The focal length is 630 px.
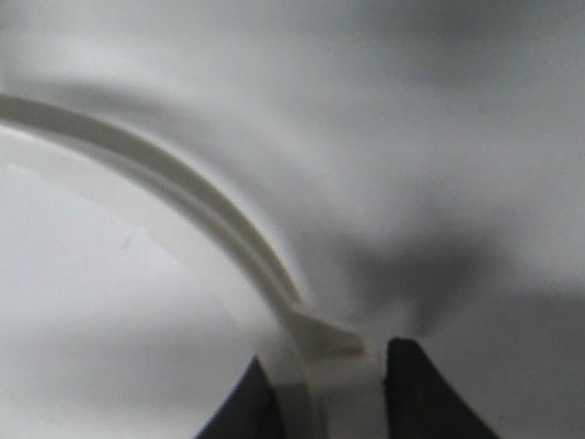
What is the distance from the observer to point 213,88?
0.12m

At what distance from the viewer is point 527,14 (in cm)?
11.2

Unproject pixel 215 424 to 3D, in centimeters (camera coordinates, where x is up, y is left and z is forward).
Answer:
(-2.8, 1.0, 8.8)

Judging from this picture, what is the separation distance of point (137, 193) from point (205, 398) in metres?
0.05

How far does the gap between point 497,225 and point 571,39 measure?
36 millimetres

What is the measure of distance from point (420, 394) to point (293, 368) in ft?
0.06

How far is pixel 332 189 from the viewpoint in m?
0.12

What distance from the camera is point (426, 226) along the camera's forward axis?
4.80 inches

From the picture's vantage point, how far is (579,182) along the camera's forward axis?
11.9 cm

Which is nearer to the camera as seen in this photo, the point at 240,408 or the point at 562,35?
the point at 240,408

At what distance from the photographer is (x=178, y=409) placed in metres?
0.12

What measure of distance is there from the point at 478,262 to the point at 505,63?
3.8 centimetres

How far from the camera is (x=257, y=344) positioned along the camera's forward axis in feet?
0.31

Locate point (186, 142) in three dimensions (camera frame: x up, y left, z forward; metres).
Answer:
(0.015, 0.020, 0.122)

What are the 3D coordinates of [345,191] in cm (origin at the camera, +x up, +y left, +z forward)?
(0.5, -1.0, 12.2)

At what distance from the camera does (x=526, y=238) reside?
0.12m

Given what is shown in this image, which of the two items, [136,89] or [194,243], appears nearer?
[194,243]

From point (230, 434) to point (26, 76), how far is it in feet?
0.26

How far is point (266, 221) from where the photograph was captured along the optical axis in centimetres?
12.5

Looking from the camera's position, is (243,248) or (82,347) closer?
(243,248)
